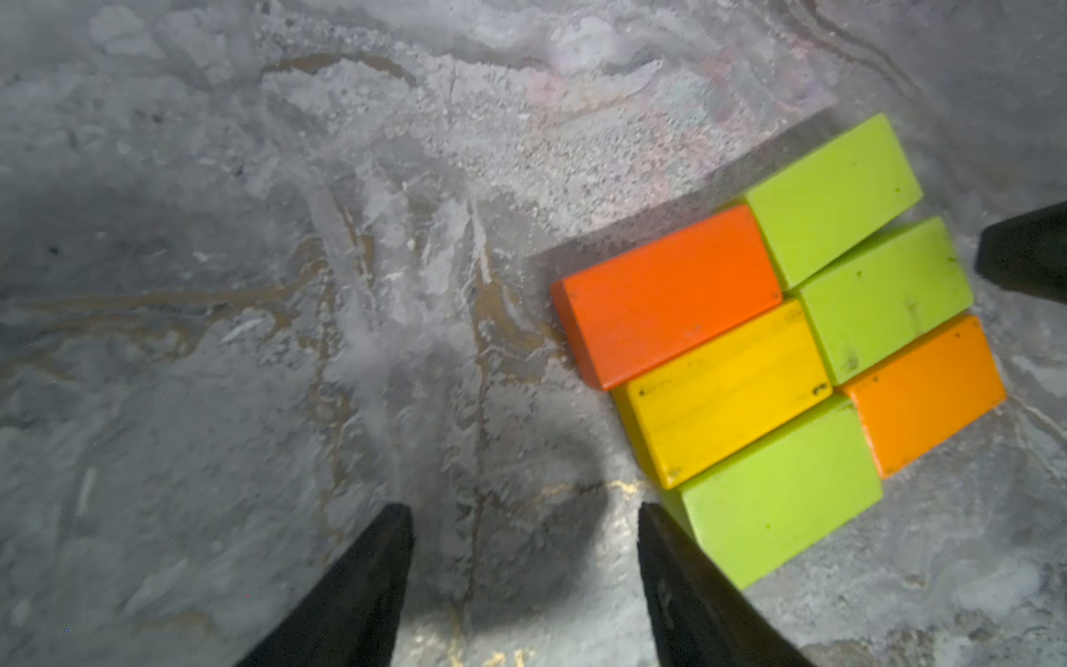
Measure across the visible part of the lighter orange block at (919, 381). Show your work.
True span ≈ 2.8 cm
Edge pixels: (900, 351), (952, 435)
Span in the image = √((952 − 900)² + (435 − 351)²) = 99 px
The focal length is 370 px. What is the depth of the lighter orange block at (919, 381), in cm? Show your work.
Depth = focal length × true span ÷ span in the image = 370 × 2.8 ÷ 99 = 10.5 cm
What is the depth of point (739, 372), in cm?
10.3
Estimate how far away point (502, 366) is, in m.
0.104
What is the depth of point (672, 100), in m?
0.118
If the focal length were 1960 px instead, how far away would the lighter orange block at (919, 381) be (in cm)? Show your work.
Depth = focal length × true span ÷ span in the image = 1960 × 2.8 ÷ 99 = 55.4 cm
